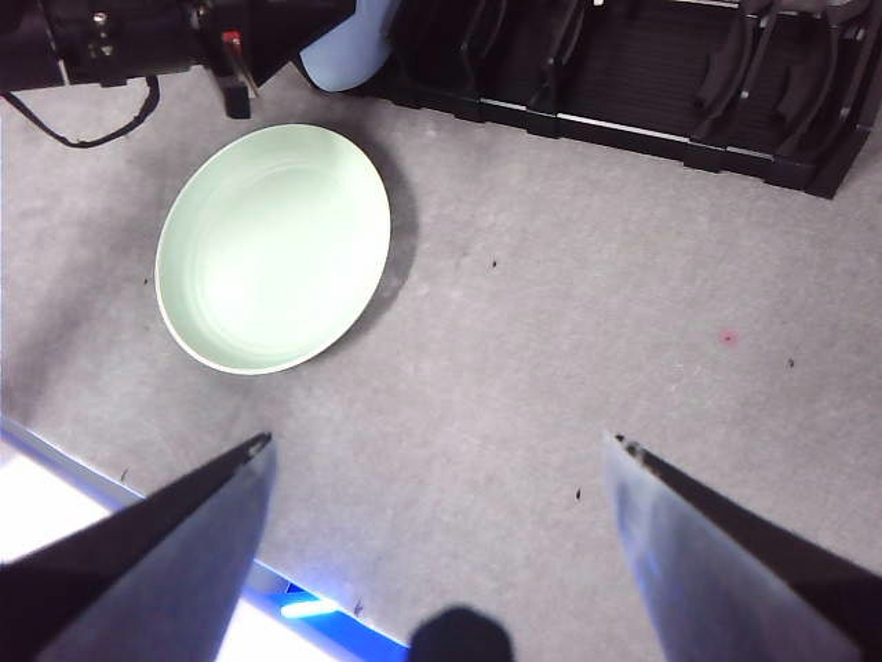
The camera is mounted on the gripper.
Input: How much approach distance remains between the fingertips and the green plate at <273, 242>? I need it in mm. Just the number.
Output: 372
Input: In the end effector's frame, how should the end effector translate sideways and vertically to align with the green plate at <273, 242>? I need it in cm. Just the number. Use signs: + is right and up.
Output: (-14.1, -4.2)
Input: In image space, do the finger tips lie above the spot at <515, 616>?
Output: yes
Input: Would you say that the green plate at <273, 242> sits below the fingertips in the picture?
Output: no
